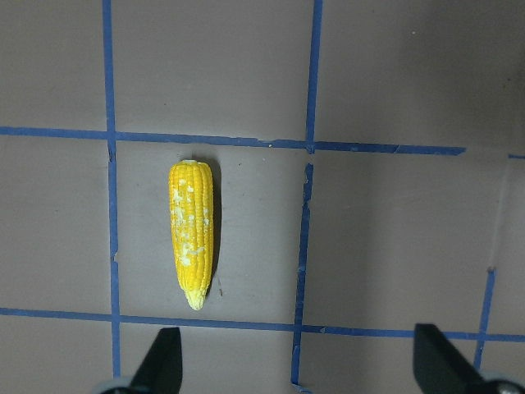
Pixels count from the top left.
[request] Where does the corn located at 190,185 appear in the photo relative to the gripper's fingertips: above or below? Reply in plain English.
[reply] The corn located at 190,185 appears above the gripper's fingertips in the photo.
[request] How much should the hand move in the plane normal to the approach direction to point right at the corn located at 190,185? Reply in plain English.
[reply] You'd move 9.5 cm left and 4.3 cm up.
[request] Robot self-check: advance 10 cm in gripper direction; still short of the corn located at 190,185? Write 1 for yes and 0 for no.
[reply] 1
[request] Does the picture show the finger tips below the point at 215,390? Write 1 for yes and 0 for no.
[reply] 0.
